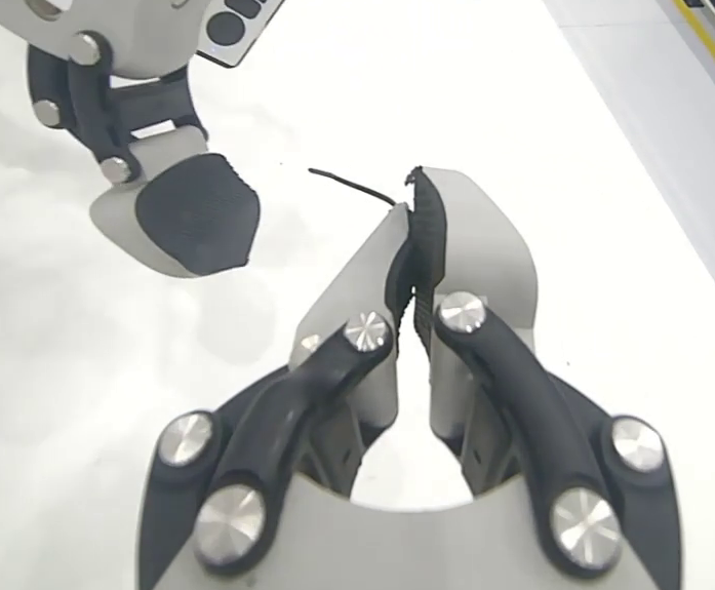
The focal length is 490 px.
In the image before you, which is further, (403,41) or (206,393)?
(403,41)

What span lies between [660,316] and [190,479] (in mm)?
442

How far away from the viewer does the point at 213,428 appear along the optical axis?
80mm

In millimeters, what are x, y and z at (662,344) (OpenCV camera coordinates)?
(274, 42, 391)

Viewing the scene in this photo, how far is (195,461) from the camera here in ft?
0.255

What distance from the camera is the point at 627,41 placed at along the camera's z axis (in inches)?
59.55

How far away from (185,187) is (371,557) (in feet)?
0.419

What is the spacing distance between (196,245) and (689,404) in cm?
41.9

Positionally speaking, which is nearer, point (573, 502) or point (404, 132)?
point (573, 502)

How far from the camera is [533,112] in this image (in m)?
0.430

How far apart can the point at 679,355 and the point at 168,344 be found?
40.9 cm

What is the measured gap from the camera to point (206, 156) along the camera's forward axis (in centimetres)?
16.5

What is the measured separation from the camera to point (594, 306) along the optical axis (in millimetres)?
384

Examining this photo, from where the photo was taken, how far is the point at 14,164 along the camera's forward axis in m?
0.297

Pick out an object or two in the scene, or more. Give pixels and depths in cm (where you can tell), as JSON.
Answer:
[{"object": "zip tie", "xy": [353, 186]}, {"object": "table", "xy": [630, 205], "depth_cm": 42.7}]

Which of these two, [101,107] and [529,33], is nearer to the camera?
[101,107]

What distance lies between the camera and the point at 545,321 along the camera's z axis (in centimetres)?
37.0

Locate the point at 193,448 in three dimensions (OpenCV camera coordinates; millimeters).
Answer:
(-23, 22, 78)
